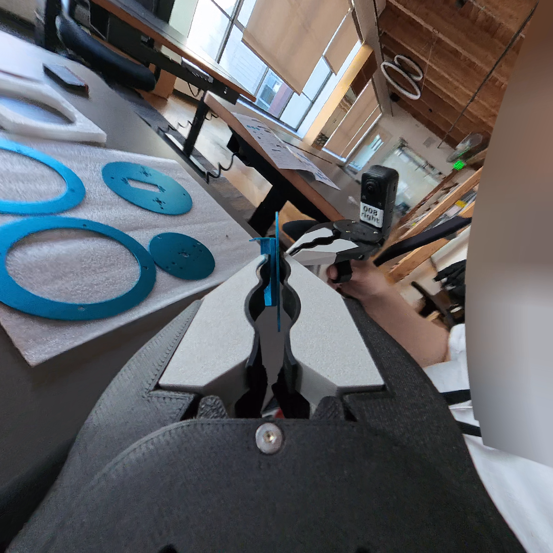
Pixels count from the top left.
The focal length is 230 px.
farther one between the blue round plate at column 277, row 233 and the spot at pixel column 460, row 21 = spot at pixel column 460, row 21
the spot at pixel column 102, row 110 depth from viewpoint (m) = 0.43
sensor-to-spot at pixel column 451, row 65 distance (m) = 4.85
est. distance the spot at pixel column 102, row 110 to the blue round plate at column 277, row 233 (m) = 0.51
